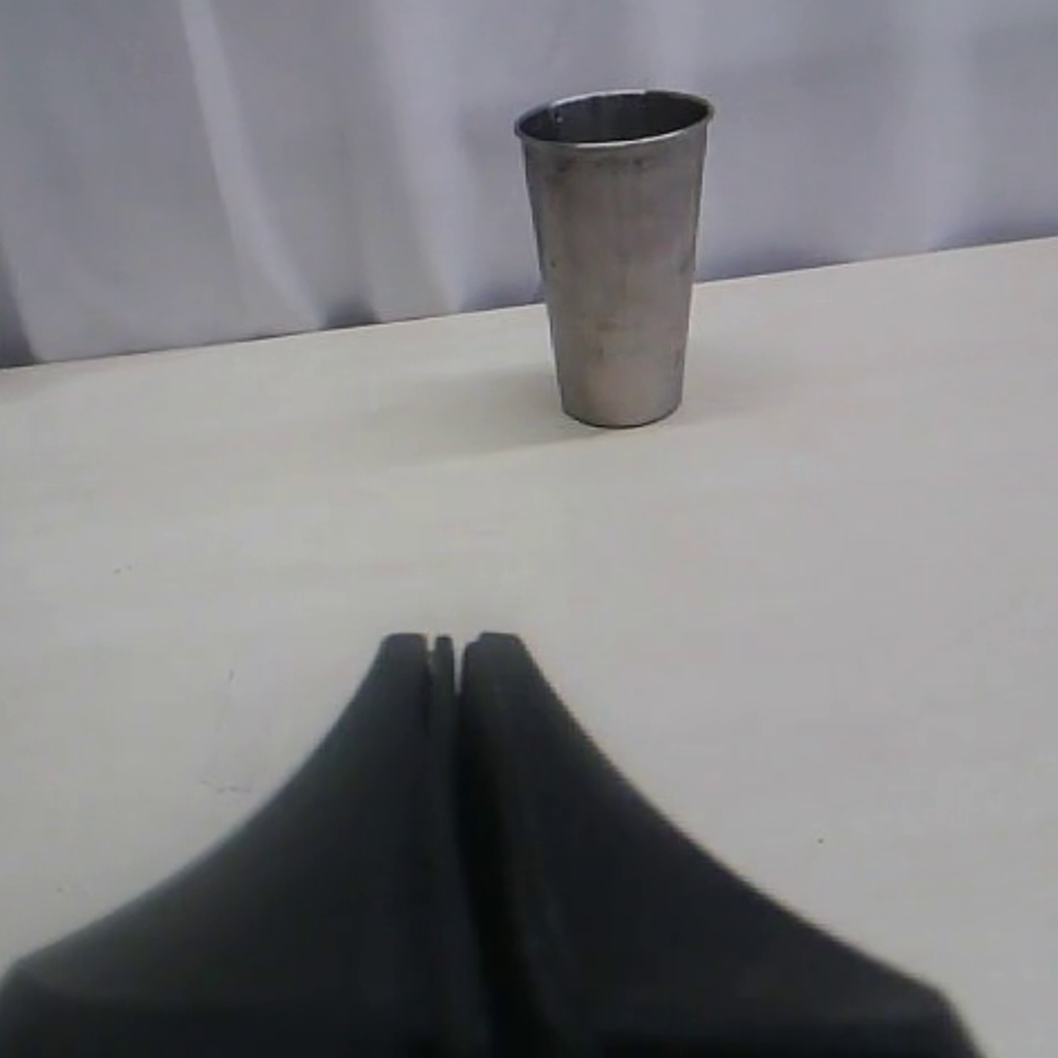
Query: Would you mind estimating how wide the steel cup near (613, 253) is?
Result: about 7.3 cm
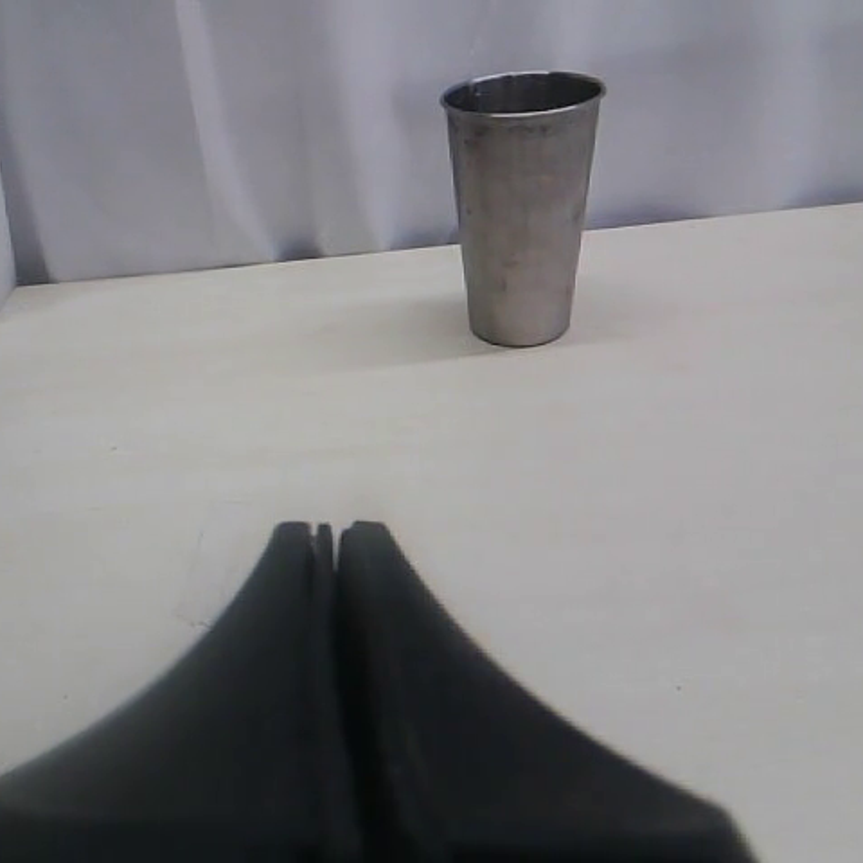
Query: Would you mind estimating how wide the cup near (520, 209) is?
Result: about 7.1 cm
